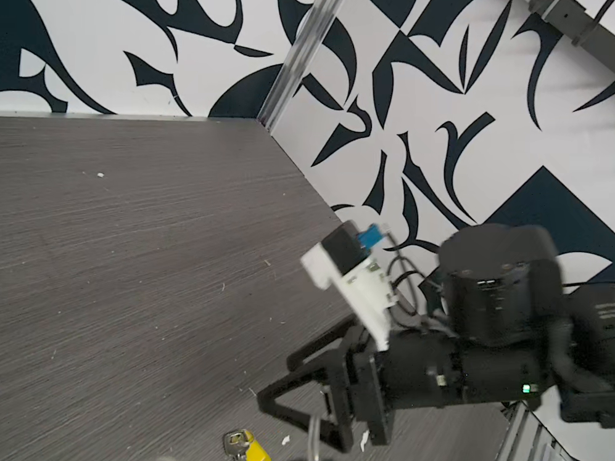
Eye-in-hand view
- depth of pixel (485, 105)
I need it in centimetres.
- approx. 68.0 centimetres
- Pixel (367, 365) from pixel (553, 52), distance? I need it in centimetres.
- approx. 56.6 centimetres
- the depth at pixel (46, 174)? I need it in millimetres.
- approx. 500 millimetres
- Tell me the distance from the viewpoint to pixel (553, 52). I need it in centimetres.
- approx. 61.5 centimetres
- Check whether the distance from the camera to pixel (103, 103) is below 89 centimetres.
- yes
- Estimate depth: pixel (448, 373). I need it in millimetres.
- approx. 288 millimetres
